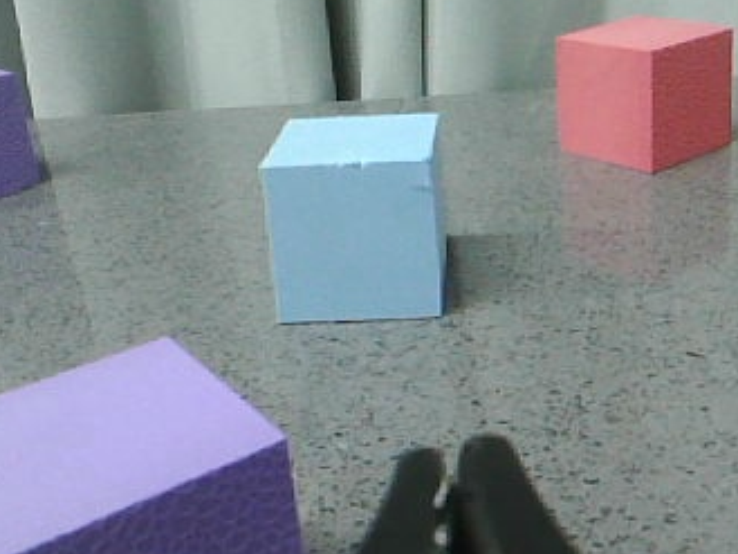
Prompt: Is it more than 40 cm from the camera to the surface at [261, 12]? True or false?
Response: True

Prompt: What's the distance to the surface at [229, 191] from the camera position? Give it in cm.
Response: It's about 55.4 cm away.

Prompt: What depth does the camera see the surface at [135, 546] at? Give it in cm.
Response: Around 20.6 cm.

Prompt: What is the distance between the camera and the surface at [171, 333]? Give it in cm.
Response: 41.0 cm.

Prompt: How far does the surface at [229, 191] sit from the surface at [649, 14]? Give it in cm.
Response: Approximately 31.2 cm.

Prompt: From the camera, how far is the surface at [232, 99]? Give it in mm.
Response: 720 mm or so.

